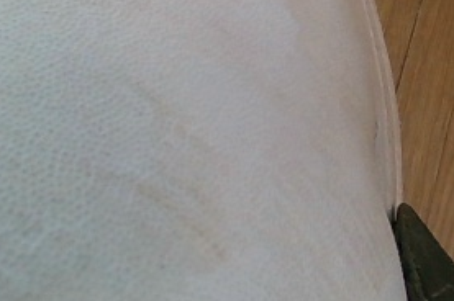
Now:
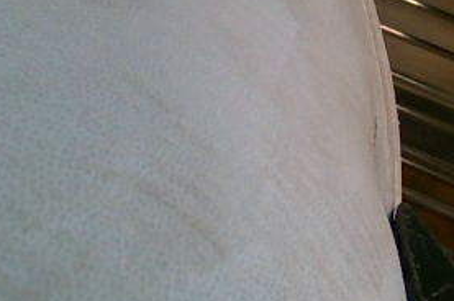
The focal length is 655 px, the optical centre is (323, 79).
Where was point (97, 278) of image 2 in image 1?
moved
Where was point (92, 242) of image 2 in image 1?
moved
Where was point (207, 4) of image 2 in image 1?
moved
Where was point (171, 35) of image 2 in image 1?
moved
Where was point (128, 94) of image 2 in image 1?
moved
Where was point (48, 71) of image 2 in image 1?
moved
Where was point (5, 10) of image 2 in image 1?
moved
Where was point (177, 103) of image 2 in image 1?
moved
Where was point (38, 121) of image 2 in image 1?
moved
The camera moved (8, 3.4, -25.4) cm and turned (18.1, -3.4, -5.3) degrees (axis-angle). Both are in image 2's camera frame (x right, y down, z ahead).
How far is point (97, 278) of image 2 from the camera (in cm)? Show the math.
Match in image 1: it moved, so can't triangulate
Depth ≈ 5.6 cm
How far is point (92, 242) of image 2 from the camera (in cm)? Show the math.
Match in image 1: it moved, so can't triangulate
Depth ≈ 5.7 cm
